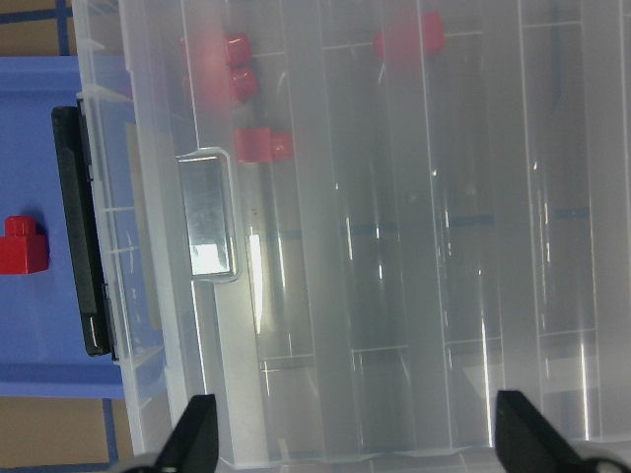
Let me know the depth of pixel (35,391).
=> The camera is 47.0 cm from pixel (35,391).
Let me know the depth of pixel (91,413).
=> The camera is 48.9 cm from pixel (91,413).
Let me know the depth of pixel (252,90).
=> The camera is 28.1 cm from pixel (252,90).
